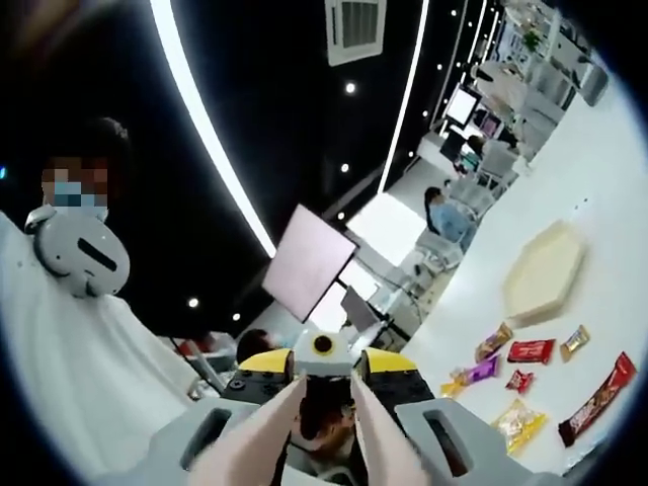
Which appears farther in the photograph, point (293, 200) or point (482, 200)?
point (293, 200)

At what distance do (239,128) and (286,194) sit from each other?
4.984 ft

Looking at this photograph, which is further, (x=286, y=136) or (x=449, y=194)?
(x=286, y=136)

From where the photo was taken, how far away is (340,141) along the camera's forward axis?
3397 mm

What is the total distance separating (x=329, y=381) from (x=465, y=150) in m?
4.269

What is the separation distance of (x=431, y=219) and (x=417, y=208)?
4.015 metres

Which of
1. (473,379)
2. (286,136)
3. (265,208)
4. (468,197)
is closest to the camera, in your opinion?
(473,379)

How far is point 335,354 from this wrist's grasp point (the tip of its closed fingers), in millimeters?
130

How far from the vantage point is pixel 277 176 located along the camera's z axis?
3.011 metres

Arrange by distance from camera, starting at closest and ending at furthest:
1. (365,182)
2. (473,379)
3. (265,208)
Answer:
(473,379) → (265,208) → (365,182)

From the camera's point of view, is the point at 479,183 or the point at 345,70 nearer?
the point at 479,183

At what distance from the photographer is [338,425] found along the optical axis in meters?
0.184

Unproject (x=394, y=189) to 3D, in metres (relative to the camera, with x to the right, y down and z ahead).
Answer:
(1.936, -1.783, 5.875)

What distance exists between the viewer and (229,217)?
2.831 metres

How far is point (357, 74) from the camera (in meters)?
2.435

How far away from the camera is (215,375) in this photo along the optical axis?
1.659 meters

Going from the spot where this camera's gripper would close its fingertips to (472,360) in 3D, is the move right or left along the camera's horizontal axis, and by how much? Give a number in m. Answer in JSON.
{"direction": "right", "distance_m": 0.263}

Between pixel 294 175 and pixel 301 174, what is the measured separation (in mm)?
146

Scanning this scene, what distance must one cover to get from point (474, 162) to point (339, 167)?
99.95 inches

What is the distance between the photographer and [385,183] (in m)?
5.768

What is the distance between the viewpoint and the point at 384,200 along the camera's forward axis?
5.825 metres

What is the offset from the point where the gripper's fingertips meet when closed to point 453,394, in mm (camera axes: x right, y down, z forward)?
(204, 192, 133)

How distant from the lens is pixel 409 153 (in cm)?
555.6

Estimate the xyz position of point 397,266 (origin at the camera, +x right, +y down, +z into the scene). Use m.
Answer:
(1.674, 0.382, 4.980)

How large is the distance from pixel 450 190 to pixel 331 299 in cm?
340.6

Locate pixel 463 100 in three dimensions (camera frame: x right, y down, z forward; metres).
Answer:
(1.710, -1.901, 1.799)

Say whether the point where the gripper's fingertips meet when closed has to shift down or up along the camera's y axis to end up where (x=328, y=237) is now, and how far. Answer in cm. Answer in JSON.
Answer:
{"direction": "up", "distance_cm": 11.7}
